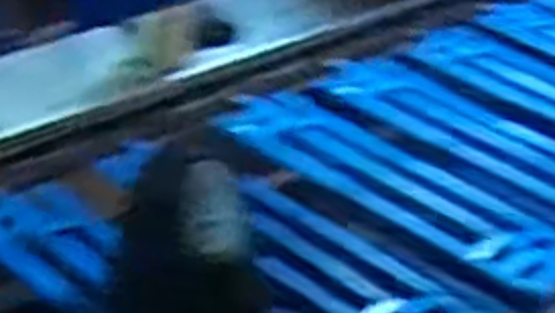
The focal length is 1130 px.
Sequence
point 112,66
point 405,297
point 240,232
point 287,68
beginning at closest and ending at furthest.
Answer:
point 240,232, point 405,297, point 112,66, point 287,68

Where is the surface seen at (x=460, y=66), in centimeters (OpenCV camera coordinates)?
(19.8, -9.8, 122.2)

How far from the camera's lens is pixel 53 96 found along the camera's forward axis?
1.046m

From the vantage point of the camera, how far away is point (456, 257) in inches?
35.90

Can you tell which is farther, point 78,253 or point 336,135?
point 336,135

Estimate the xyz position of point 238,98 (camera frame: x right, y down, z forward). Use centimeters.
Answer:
(-3.8, -5.7, 111.8)

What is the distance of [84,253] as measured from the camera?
2.982 ft

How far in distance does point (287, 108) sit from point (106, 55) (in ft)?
0.597

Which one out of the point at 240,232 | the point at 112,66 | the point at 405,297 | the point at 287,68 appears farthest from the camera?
the point at 287,68

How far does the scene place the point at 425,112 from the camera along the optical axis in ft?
3.756

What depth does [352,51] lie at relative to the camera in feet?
4.162

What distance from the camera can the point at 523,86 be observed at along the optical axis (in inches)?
46.85

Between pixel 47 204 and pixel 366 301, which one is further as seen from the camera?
pixel 47 204

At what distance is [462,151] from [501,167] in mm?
42

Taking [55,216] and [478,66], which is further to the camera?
[478,66]

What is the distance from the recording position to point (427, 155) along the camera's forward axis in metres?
1.091

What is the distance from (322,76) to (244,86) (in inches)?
3.37

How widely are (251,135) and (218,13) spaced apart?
155 millimetres

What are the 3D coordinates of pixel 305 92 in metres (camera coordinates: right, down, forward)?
(0.029, -0.065, 1.150)

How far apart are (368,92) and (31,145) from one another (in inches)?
13.79

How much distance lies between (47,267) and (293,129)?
306 mm

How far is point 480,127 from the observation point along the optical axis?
1.129 meters

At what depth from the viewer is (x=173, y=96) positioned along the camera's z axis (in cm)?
111.1
